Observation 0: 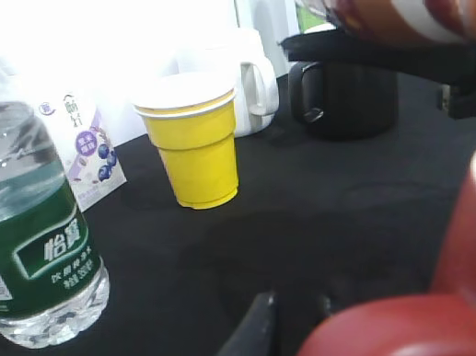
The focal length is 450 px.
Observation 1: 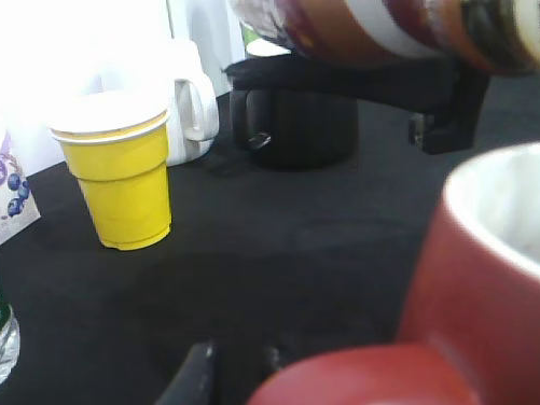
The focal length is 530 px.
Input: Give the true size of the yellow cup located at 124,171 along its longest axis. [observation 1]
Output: Measured along its longest side, the yellow cup located at 124,171 is about 4.1 in.
